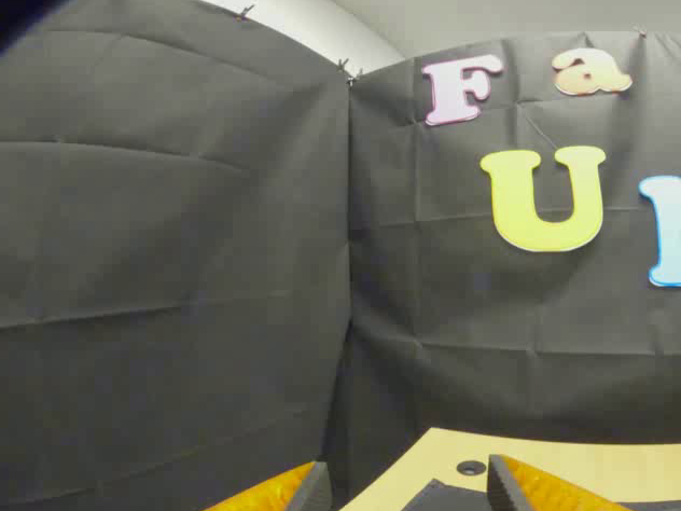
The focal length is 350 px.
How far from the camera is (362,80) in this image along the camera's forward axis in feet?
4.906

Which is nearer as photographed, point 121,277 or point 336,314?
point 121,277

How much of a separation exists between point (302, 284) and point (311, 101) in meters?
0.818

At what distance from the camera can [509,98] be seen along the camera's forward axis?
943 millimetres

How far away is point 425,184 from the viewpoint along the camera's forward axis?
3.773ft

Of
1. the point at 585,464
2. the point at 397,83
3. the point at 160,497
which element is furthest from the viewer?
the point at 397,83

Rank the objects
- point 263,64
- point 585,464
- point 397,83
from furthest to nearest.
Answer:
point 397,83, point 263,64, point 585,464

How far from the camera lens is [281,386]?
3.574 feet

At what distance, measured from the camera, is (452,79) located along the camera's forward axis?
1.100 meters

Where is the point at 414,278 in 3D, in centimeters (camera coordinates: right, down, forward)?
(24.9, 8.8, 114.5)

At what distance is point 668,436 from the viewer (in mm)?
450

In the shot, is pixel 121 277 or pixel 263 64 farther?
pixel 263 64

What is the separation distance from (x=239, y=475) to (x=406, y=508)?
68.4 centimetres

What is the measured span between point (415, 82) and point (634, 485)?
1613 mm

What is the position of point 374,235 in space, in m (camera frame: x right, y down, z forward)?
(0.126, -0.087, 1.299)

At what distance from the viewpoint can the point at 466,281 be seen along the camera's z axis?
39.28 inches

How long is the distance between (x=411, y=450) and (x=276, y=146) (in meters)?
1.116

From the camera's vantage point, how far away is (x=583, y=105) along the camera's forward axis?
0.759 m

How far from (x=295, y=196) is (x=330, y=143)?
337 mm

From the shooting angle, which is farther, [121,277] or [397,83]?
[397,83]

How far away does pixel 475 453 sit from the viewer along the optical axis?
0.590 m

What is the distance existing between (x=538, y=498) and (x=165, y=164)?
1.058 metres

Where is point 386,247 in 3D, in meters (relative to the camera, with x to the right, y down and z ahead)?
(0.166, -0.035, 1.252)
